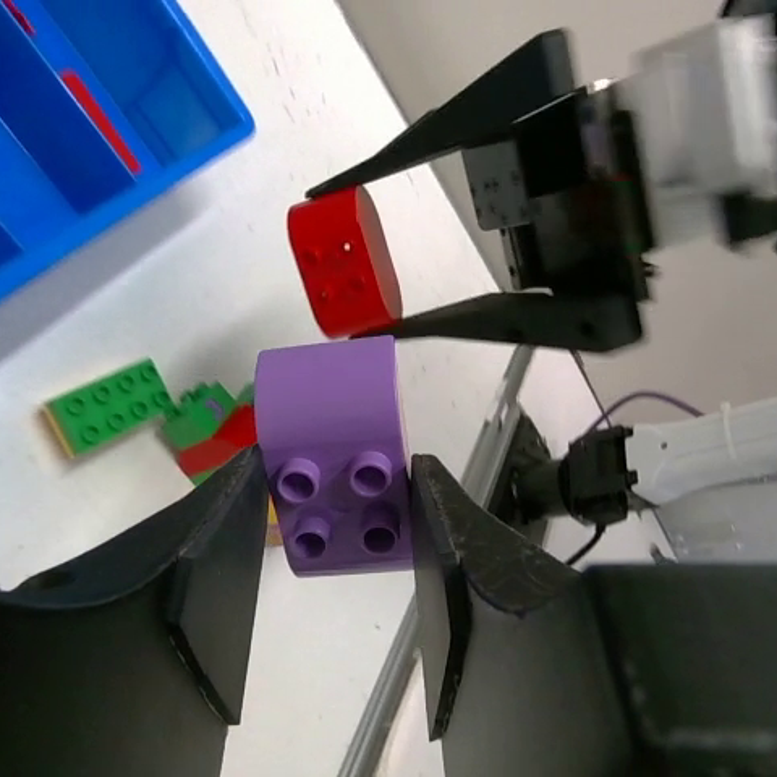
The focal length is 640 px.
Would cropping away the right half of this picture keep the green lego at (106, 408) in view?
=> yes
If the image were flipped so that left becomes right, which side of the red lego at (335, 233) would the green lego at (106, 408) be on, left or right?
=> right
